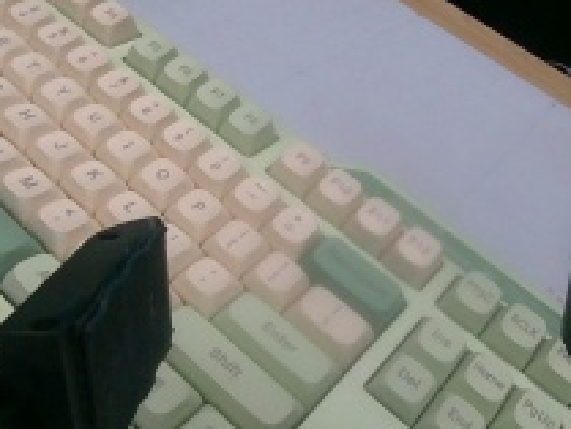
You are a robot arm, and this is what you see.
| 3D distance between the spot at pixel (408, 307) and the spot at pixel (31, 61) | 176 millimeters |
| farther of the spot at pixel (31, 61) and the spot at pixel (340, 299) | The spot at pixel (31, 61) |
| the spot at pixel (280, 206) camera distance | 221 millimeters |
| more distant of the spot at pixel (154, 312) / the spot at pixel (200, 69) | The spot at pixel (200, 69) |
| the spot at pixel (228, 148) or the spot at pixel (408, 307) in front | The spot at pixel (408, 307) |
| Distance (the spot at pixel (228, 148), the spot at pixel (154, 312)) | 154 millimeters |
